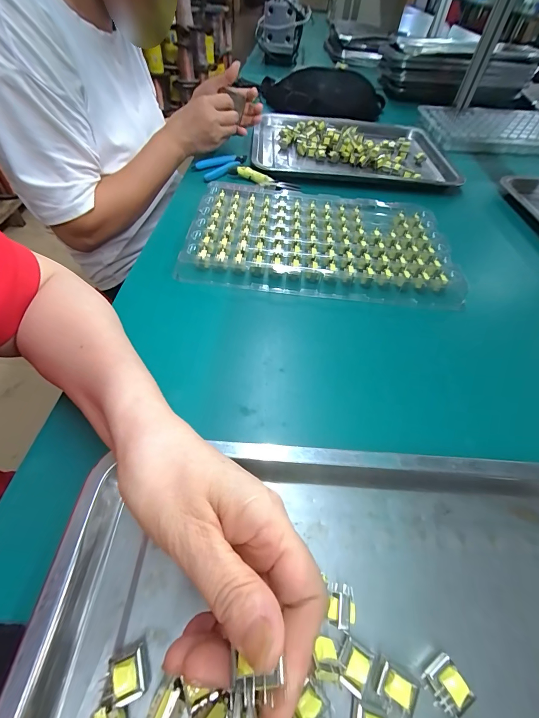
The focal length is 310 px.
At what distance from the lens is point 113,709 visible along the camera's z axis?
151mm

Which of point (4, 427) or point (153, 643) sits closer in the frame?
point (153, 643)

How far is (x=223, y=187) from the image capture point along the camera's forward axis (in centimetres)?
45.4

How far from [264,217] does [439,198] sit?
0.345 metres

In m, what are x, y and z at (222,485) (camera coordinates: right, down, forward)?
(-0.020, 0.055, 0.134)

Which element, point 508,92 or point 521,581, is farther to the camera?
point 508,92

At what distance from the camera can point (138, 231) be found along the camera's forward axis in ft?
1.864

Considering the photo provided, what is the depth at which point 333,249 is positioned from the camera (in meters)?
0.392

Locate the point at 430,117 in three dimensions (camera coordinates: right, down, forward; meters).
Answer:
(0.377, -0.567, 0.725)

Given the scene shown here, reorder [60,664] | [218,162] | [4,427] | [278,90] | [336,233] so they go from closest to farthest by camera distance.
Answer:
[60,664], [336,233], [218,162], [278,90], [4,427]

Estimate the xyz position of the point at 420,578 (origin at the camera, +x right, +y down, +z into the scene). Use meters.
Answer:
(0.099, 0.144, 0.202)

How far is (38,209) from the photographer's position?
1.486 ft

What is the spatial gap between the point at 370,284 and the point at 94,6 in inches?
21.43

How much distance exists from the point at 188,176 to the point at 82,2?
0.783 ft

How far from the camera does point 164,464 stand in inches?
5.38

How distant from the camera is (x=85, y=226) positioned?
0.478m

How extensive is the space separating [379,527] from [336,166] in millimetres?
615

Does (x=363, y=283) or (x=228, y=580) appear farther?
(x=363, y=283)

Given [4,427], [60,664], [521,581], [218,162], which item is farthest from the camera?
[4,427]

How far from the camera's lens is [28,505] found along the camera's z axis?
8.66 inches

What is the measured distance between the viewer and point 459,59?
747 mm

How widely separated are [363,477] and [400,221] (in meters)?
0.376

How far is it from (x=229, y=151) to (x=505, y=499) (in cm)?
64.5
